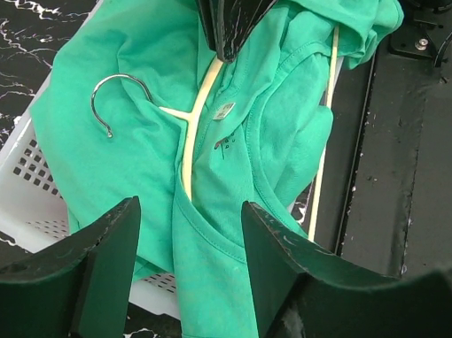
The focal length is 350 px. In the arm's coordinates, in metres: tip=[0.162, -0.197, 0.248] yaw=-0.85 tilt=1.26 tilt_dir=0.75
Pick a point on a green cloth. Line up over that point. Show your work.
Green cloth: pixel (144, 34)
Where the gripper would land: (208, 247)
Error right in the picture ≈ -0.047 m
Error up in the picture ≈ 0.161 m
Picture right, in the arm's axes = (cos(yaw), sin(yaw)) = (cos(-0.85), sin(-0.85)) = (0.660, -0.751)
Picture up, in the arm's axes = (-sin(yaw), cos(yaw)) = (0.751, 0.660)
Move = error right × picture right + error up × picture up = -0.047 × (0.660, -0.751) + 0.161 × (0.751, 0.660) = (0.090, 0.142) m
New position = tip + move = (0.162, -0.197) + (0.090, 0.142) = (0.252, -0.055) m
Distance to move = √(0.090² + 0.142²) = 0.168 m
Lined up before the move (within 0.02 m)? 0.168 ≥ 0.02, so no
